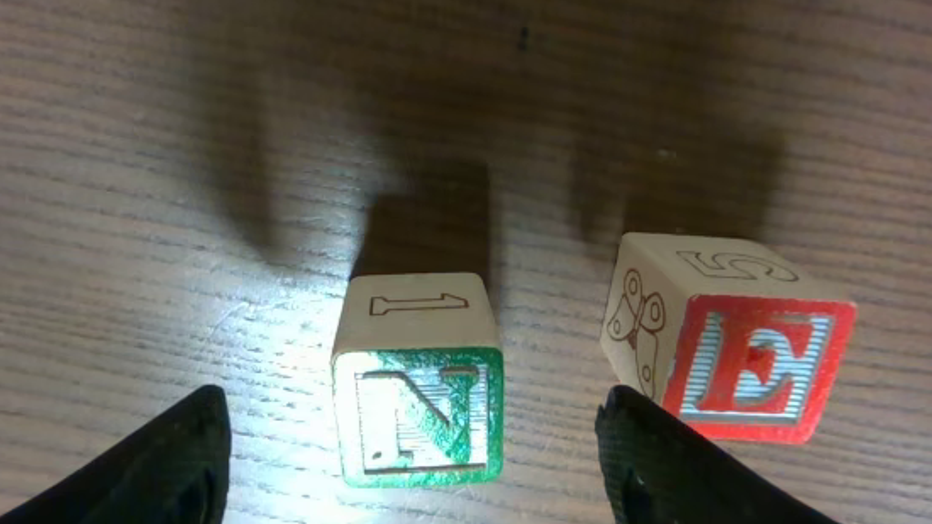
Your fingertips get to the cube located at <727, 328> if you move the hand 5 cm right, 2 cm up and 0 cm forward.
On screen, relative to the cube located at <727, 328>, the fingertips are lower.
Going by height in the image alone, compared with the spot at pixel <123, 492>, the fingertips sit higher.
